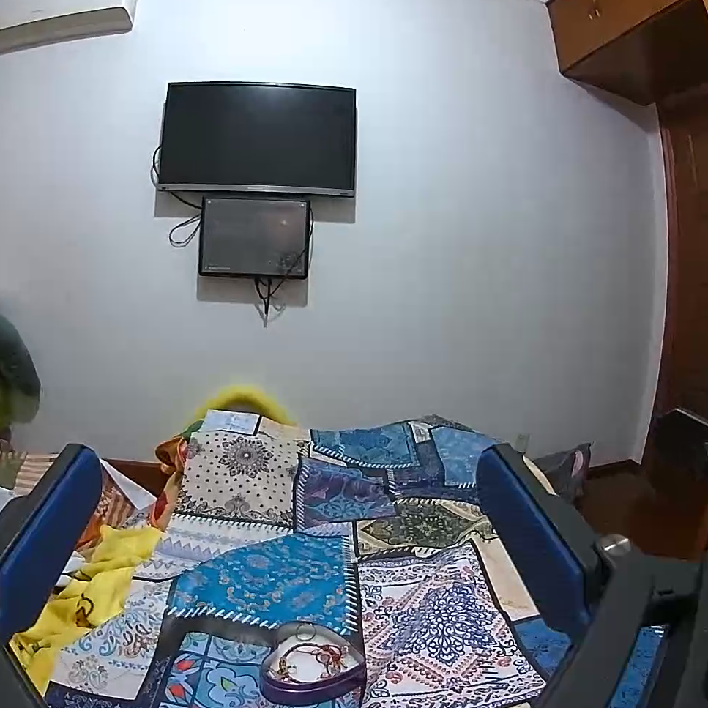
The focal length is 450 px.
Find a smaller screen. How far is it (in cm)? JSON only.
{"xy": [254, 237], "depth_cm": 159.7}
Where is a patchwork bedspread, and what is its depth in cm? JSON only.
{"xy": [428, 610], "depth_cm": 40.2}
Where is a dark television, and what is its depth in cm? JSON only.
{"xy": [258, 136], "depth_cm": 157.1}
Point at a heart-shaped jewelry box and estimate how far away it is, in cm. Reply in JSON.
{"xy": [312, 663], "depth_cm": 34.5}
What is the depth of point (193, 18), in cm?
156.8
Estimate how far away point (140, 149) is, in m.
1.61
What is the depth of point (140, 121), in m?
1.60
